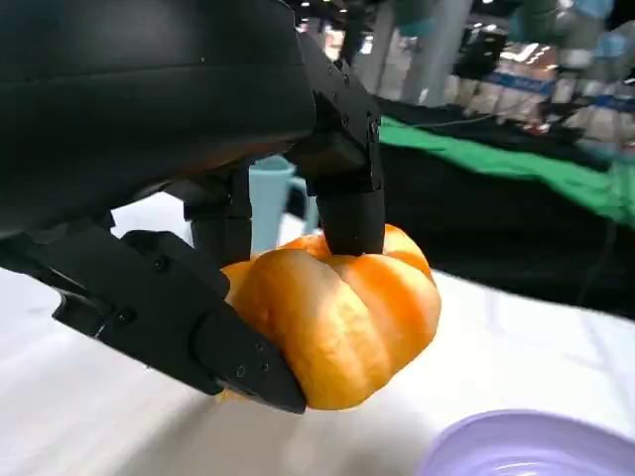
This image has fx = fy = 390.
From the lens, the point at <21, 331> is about twenty-two centimetres away.
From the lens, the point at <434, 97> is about one hundred seventy-three centimetres away.
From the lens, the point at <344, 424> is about twenty-one centimetres away.
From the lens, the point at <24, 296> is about twenty-five centimetres away.
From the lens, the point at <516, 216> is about fifty-five centimetres away.
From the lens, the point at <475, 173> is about fifty-five centimetres away.
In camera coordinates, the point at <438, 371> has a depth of twenty-seven centimetres.
